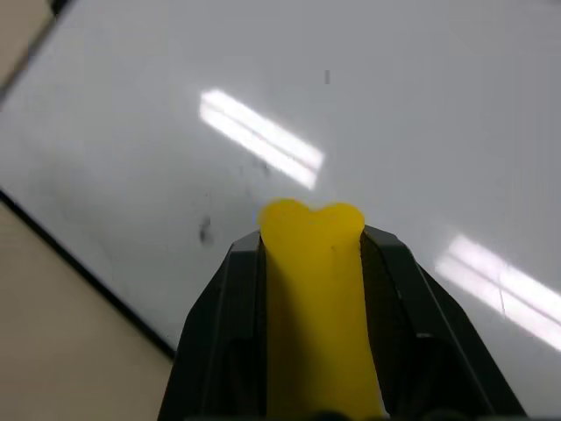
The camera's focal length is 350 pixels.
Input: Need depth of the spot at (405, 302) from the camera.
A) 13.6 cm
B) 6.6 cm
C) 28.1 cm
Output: B
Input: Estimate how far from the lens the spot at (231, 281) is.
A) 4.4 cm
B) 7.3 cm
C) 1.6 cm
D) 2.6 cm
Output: B
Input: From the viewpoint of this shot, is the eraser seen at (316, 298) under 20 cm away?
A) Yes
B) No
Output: A
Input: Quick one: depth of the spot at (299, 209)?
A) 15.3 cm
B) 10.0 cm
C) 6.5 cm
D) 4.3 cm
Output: B
